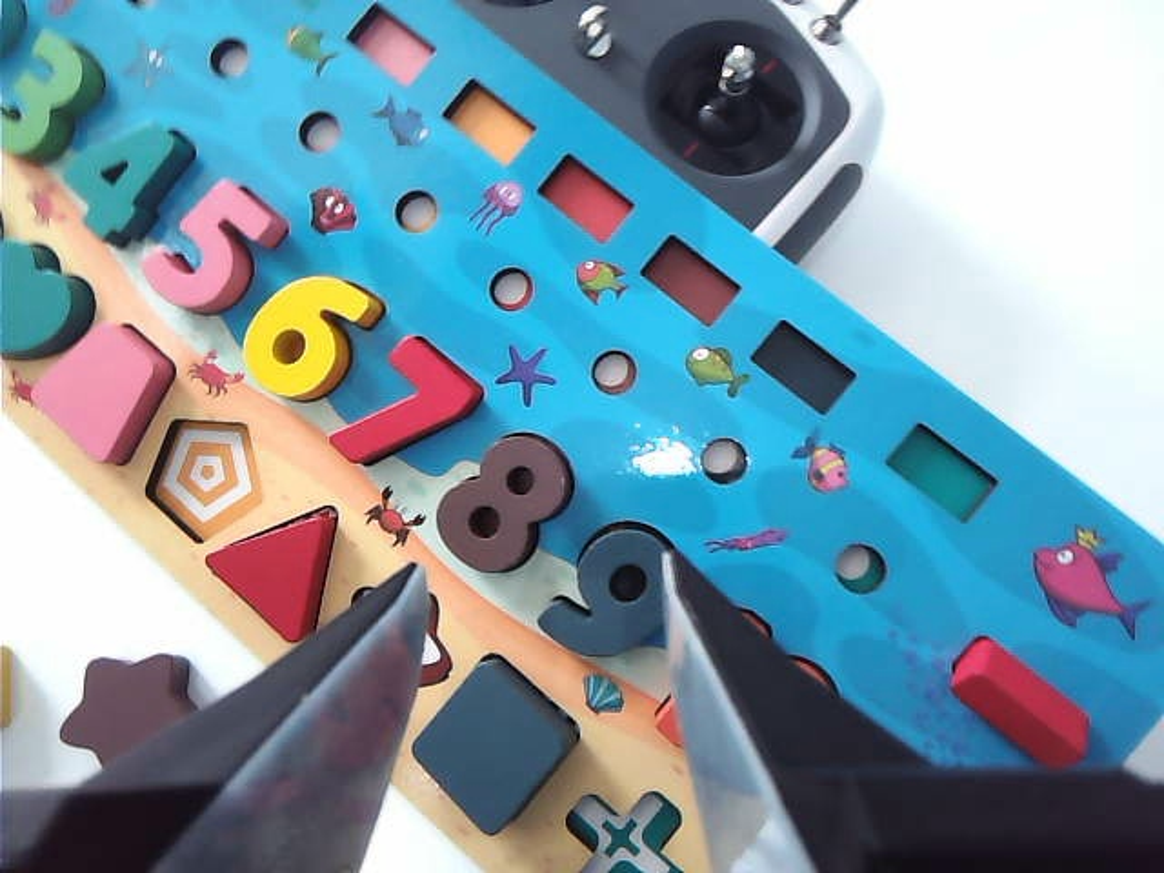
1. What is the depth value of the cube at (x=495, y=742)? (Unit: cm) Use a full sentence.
Relative to the camera, the cube at (x=495, y=742) sits at a depth of 21.8 cm.
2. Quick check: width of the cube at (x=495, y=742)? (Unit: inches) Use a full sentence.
A gripper closing on the cube at (x=495, y=742) needs an opening of about 1.3 in.
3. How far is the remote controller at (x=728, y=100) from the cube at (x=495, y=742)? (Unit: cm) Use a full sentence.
Measured in 3D, the distance from the remote controller at (x=728, y=100) to the cube at (x=495, y=742) is 20.0 cm.
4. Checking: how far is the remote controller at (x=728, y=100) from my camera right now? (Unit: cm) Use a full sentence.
Measured from the camera, the remote controller at (x=728, y=100) is 25.7 cm away.
